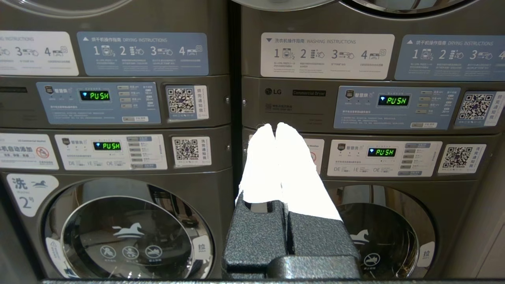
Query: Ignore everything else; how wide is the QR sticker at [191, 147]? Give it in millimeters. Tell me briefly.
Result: The true width of the QR sticker at [191, 147] is 98 mm.
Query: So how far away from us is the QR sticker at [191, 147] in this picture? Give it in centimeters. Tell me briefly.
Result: The z-distance from the camera to the QR sticker at [191, 147] is 68.8 cm.
